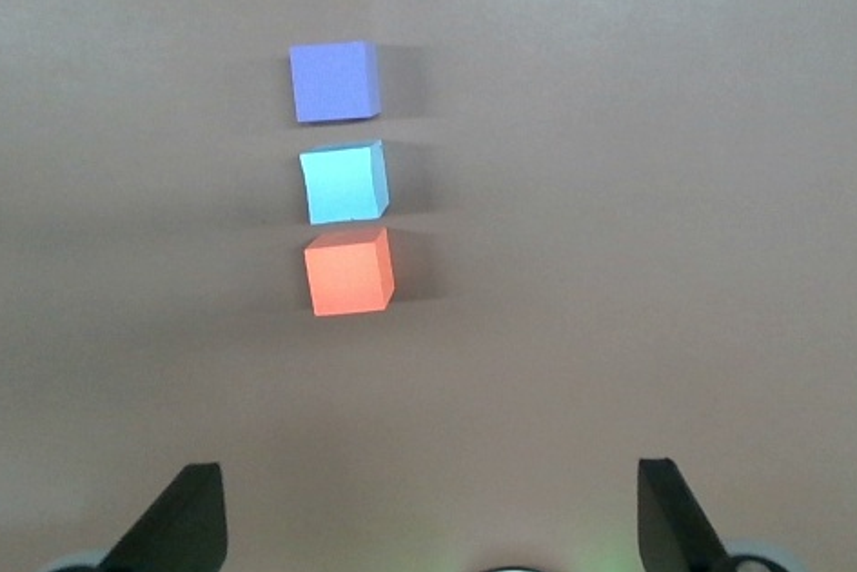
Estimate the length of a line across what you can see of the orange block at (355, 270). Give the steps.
True size: about 7.3 cm
Endpoints: (307, 276), (391, 267)
Size in the image = sqrt((391 - 307)^2 + (276 - 267)^2) = 84 px
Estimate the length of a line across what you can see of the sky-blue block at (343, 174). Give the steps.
True size: about 6.2 cm
Endpoints: (340, 146), (350, 220)
Size in the image = sqrt((350 - 340)^2 + (220 - 146)^2) = 75 px
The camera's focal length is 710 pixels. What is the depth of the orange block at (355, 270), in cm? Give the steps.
Distance from the camera = focal length * true size / size in the image = 710 * 7.3 / 84 = 61.7 cm
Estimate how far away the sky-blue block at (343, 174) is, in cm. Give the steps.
Distance from the camera = focal length * true size / size in the image = 710 * 6.2 / 75 = 58.7 cm
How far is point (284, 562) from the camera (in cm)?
73.6
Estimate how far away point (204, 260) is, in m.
0.663
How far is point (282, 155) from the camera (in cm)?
63.8
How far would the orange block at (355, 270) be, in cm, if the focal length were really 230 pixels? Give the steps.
Distance from the camera = focal length * true size / size in the image = 230 * 7.3 / 84 = 20.0 cm
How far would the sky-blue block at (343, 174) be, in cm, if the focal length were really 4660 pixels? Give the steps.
Distance from the camera = focal length * true size / size in the image = 4660 * 6.2 / 75 = 385.2 cm
